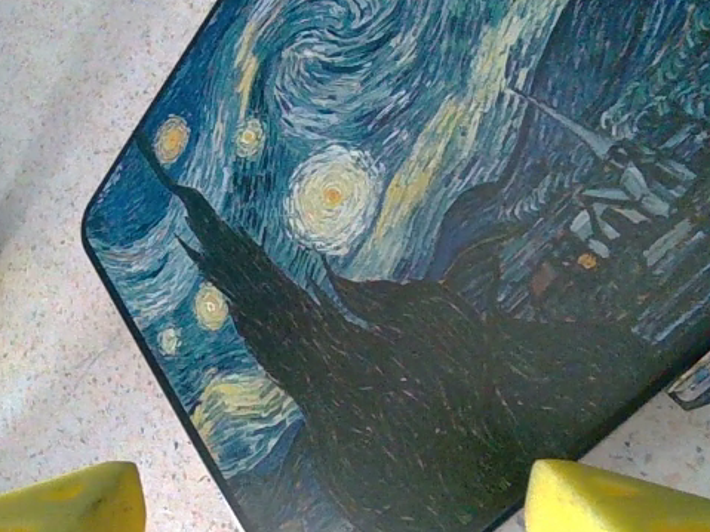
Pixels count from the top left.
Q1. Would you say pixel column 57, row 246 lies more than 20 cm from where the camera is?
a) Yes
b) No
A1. a

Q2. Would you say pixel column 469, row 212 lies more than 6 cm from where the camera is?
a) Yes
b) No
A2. a

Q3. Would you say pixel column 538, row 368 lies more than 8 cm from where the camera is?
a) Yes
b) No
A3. a

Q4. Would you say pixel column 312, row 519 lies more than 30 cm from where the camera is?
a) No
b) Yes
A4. a

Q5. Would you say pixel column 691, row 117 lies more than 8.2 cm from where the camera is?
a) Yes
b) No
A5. a

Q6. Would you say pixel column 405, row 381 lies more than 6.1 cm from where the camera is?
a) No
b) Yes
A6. b

